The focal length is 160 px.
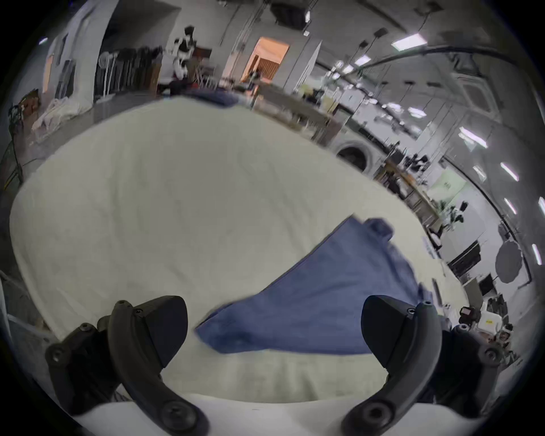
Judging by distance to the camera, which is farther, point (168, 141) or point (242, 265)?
point (168, 141)

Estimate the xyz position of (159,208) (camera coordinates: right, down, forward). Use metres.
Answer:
(-0.182, -0.016, 0.220)

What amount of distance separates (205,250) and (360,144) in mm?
1631

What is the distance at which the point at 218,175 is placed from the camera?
0.32 m

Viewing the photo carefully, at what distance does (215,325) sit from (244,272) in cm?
8.7

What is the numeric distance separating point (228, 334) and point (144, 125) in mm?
548

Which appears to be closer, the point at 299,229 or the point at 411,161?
the point at 299,229

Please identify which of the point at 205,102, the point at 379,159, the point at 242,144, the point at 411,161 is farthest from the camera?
the point at 411,161

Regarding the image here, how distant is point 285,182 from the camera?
0.42m

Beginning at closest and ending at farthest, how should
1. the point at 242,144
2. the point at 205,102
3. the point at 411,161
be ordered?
the point at 242,144 < the point at 205,102 < the point at 411,161

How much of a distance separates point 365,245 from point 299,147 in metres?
0.51

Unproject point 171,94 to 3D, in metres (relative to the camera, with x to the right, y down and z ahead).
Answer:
(-1.990, -2.439, 2.148)

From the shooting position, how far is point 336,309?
250mm

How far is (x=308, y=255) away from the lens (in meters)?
0.30

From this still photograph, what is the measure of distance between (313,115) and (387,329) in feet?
5.53

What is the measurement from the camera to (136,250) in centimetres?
16.8

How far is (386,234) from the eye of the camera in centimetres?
50.6

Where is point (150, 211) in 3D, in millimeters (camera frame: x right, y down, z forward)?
(-194, -11, 209)

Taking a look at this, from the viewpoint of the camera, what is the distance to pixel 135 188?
0.21m

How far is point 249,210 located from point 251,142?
0.31 metres

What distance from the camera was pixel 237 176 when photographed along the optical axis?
35.0 centimetres

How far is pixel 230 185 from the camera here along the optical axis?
0.32m

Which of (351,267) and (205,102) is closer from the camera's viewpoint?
(351,267)
